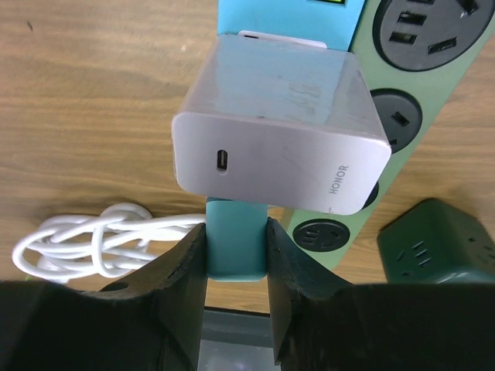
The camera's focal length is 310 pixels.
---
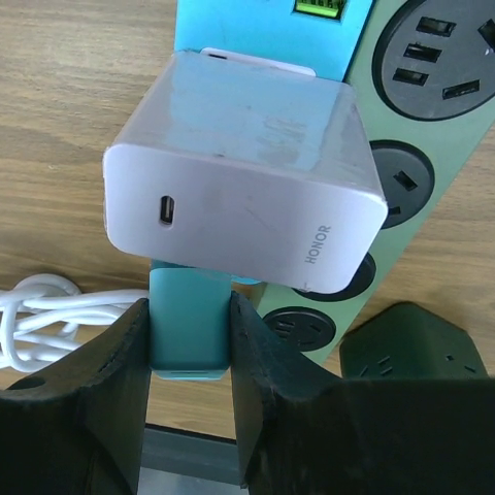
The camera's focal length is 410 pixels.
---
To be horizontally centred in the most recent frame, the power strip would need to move left.
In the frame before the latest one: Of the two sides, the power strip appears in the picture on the right.
